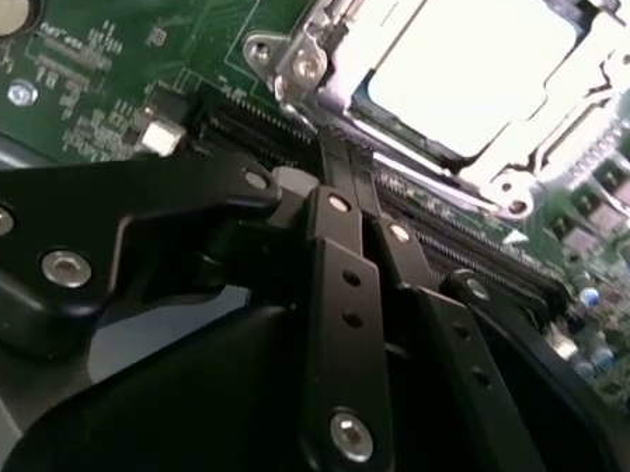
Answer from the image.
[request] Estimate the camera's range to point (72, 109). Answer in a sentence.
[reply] Relative to the camera, point (72, 109) sits at a depth of 15.7 cm.
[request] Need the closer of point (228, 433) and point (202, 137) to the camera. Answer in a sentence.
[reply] Of point (228, 433) and point (202, 137), the lower depth value goes to point (228, 433).
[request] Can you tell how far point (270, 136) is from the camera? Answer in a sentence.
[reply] In this image, the depth of point (270, 136) is roughly 16.1 cm.
